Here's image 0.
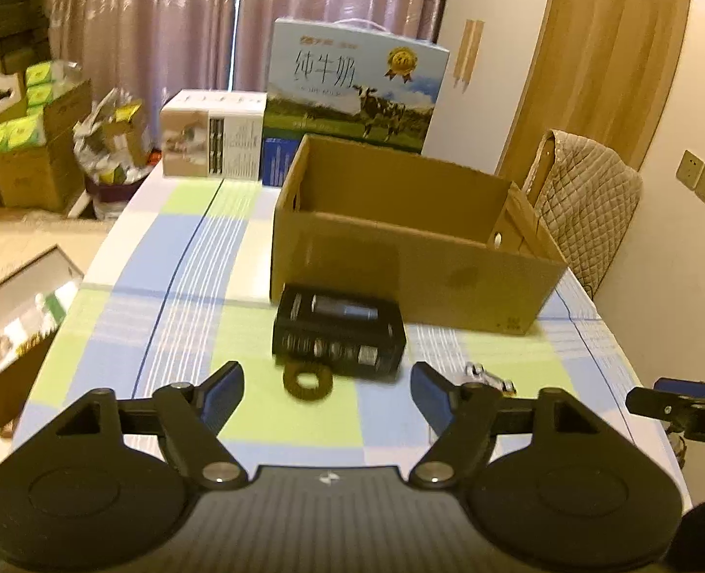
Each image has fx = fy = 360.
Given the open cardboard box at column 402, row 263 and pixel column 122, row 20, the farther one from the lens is pixel column 122, row 20.
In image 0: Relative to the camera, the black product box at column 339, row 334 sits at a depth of 33.9 centimeters.
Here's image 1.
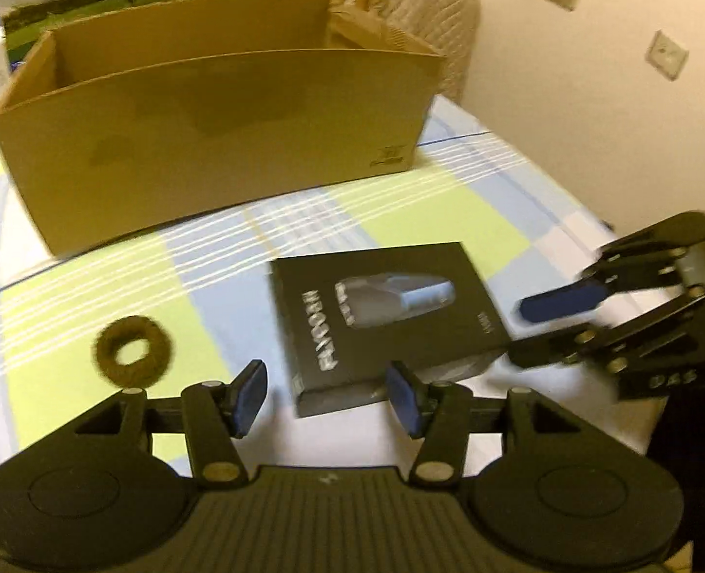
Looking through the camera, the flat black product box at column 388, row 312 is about 18.5 centimeters away.
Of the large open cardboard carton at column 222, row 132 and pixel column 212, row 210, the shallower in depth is the large open cardboard carton at column 222, row 132.
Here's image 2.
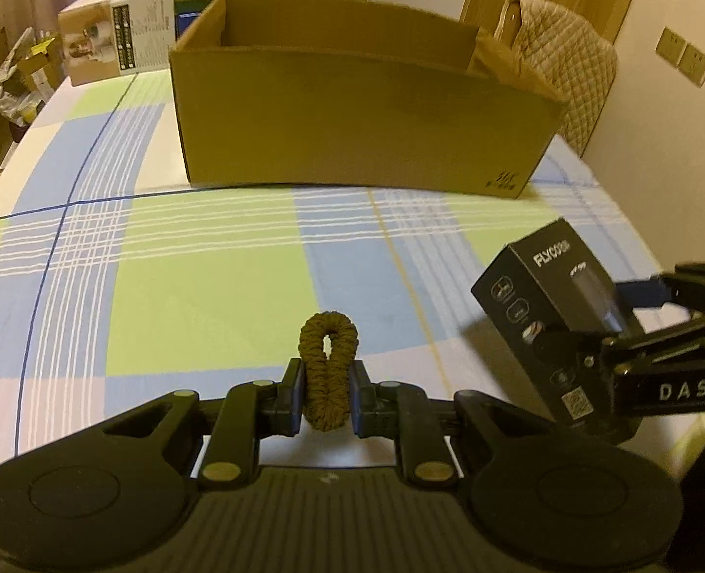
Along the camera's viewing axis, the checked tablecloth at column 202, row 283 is 24.3 centimeters out.
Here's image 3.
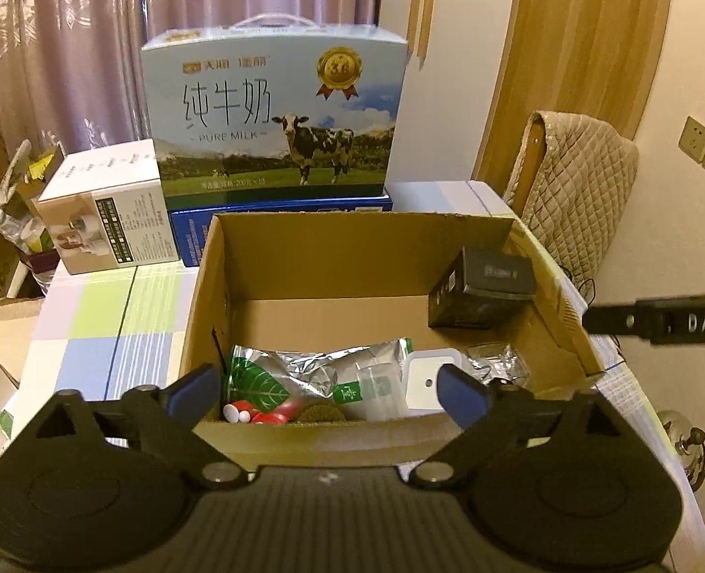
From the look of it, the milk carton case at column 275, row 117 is 34.6 centimeters from the camera.
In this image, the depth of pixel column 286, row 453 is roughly 24.7 centimeters.
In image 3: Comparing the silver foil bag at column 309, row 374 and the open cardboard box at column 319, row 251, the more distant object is the open cardboard box.
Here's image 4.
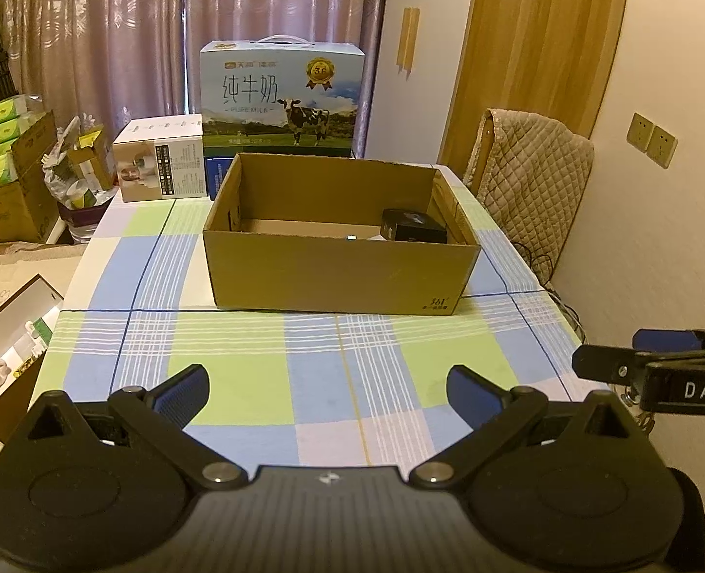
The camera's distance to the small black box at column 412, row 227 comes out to 52.0 centimeters.
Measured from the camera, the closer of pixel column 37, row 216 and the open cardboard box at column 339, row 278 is the open cardboard box at column 339, row 278.
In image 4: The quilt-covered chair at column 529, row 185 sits 90.4 centimeters from the camera.
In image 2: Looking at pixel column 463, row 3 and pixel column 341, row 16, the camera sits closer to pixel column 341, row 16.
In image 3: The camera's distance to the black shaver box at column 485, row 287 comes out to 33.2 centimeters.
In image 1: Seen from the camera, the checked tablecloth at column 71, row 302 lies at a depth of 19.4 centimeters.
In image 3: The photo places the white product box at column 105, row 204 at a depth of 36.2 centimeters.
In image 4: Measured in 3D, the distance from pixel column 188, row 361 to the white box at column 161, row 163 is 39.7 centimeters.
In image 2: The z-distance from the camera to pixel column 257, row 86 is 22.6 centimeters.
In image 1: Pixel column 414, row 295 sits 19.4 centimeters from the camera.
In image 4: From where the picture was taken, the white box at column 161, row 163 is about 58.2 centimeters away.
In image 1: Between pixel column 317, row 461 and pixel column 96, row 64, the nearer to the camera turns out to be pixel column 317, row 461.
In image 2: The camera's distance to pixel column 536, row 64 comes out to 64.7 centimeters.
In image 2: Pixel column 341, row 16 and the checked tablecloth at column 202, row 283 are 35.1 centimeters apart.
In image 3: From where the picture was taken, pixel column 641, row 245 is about 75.2 centimeters away.
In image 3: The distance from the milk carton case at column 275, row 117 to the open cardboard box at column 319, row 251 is 15.1 centimeters.
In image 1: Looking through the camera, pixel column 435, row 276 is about 20.5 centimeters away.
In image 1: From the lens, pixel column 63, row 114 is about 13.8 centimeters away.
